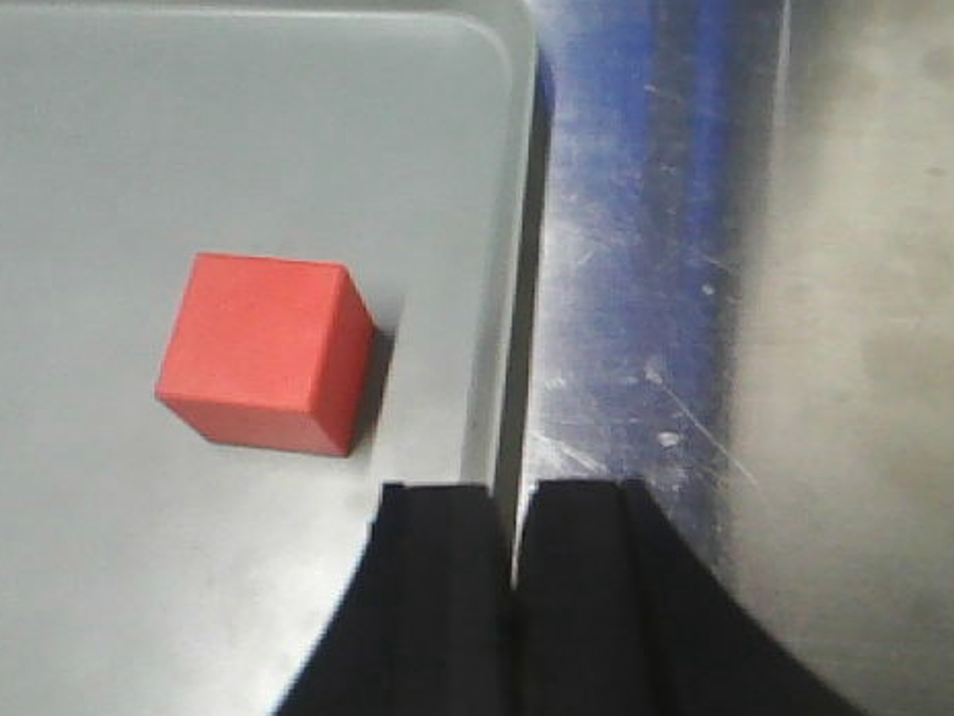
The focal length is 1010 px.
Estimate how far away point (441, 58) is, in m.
0.299
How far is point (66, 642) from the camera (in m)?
0.234
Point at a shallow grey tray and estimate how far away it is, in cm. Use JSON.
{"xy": [93, 589], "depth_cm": 23.9}
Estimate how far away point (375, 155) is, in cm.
28.6
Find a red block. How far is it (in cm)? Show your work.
Location: (268, 352)
Endpoints: (172, 341), (366, 363)
Span in pixels = sqrt((366 - 172)^2 + (363 - 341)^2) = 195 px
Physical span: about 4.5 cm
Depth = focal length * physical span / span in pixels = 1010 * 4.5 / 195 = 23.3 cm
